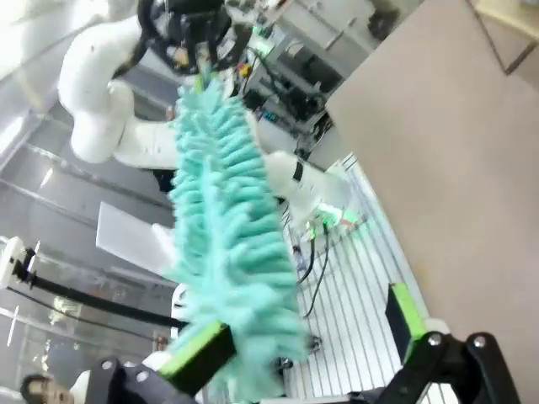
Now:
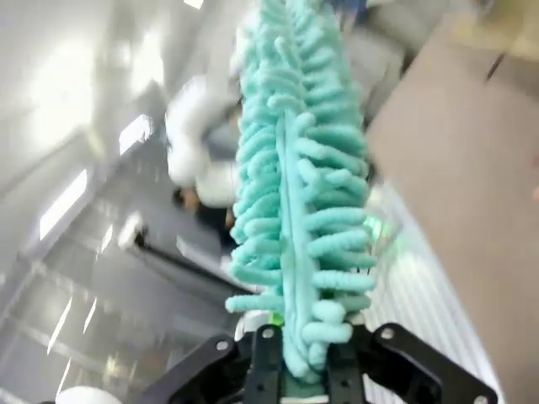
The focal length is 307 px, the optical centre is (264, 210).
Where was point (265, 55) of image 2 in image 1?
moved
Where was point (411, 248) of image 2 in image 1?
[377, 243]
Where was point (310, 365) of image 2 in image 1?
moved
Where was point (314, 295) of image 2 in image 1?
moved
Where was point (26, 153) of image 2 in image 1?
out of view
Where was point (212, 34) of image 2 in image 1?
out of view
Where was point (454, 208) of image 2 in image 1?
[450, 226]
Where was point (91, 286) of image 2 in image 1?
[28, 242]
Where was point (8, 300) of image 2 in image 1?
out of view
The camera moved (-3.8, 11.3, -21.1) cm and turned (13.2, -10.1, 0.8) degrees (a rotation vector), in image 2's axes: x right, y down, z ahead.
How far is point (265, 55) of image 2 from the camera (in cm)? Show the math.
Same point in image 1: it moved, so can't triangulate
Depth by eye: about 12.5 cm
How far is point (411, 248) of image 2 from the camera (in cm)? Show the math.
Same point in image 1: (377, 243)
Lens distortion: too large to triangulate
Depth by eye: about 80.7 cm
